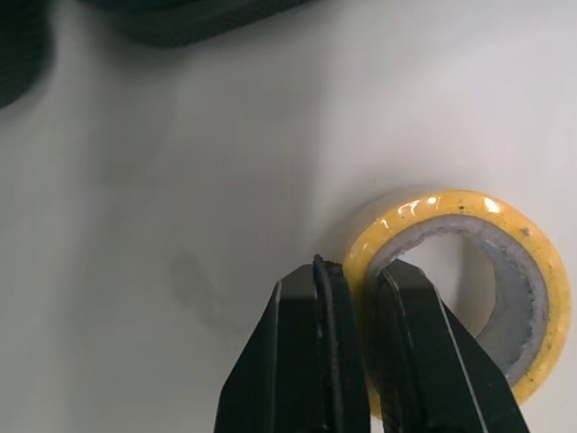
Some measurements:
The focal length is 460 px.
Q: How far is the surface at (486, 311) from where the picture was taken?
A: About 0.10 m from the camera.
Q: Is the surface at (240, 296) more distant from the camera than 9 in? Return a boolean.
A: False
